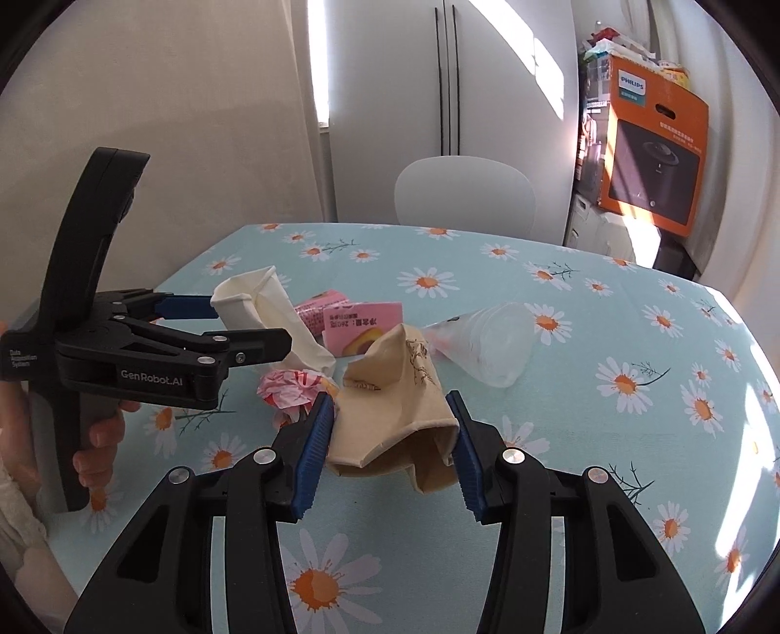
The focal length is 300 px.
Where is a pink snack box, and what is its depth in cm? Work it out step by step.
Position in the image: (353, 326)
Endpoints: (323, 333), (398, 324)
Apparent size = √((398 - 323)² + (333 - 324)²) = 76 px
Real size ≈ 5.8 cm
Depth = focal length × real size / apparent size = 300 × 5.8 / 76 = 22.9 cm
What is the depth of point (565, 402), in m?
0.184
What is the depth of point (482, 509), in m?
0.061
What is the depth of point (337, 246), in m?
0.412
